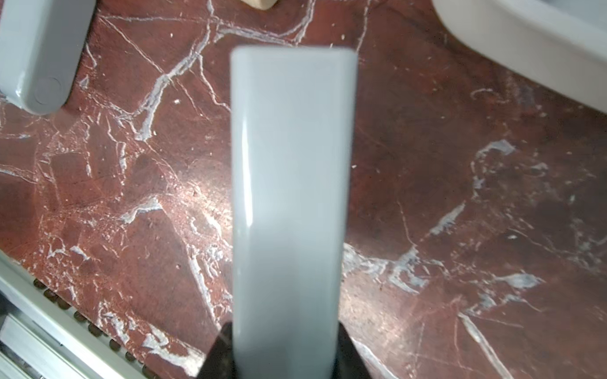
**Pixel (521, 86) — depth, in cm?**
15.0 cm

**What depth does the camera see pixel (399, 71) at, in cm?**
15.5 cm

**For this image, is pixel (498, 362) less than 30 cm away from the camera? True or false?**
true

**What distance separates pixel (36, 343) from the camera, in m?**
0.205 m

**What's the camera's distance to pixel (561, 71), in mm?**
109 mm

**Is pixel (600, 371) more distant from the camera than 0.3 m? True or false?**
false

